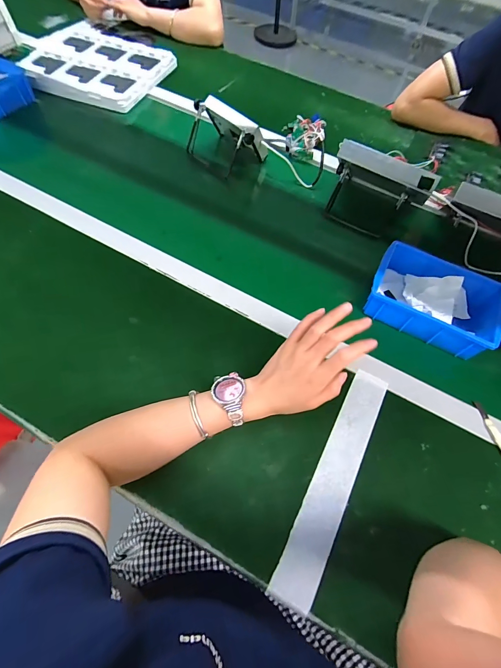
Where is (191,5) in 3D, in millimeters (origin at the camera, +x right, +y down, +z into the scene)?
(-169, -947, 924)

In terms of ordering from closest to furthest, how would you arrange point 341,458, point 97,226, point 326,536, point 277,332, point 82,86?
1. point 326,536
2. point 341,458
3. point 277,332
4. point 97,226
5. point 82,86

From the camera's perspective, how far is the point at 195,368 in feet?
1.53

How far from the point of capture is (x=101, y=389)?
462 millimetres

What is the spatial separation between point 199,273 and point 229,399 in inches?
10.18

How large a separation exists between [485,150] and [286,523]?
3.161ft

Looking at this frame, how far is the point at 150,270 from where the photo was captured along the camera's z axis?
0.55 meters

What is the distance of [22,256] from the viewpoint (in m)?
0.55

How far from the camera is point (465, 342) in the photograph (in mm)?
457

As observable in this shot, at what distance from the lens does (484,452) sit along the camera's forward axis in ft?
1.38

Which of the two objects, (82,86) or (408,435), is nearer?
(408,435)

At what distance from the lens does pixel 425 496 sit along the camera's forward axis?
0.39 meters

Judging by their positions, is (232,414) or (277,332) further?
(277,332)

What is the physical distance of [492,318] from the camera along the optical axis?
1.551ft

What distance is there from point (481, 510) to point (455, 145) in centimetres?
83.8

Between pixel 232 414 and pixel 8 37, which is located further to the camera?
pixel 8 37

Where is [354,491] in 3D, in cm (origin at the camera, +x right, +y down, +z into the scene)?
(13.5, 20.4, 39.5)

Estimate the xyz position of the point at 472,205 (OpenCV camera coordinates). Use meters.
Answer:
(0.392, -0.226, 0.537)

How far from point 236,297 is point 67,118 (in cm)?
72.5

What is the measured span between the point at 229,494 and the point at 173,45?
1194 mm

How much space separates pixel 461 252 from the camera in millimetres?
595

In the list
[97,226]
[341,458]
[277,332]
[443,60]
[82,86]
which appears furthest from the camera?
[82,86]

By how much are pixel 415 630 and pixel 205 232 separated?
1.900 feet
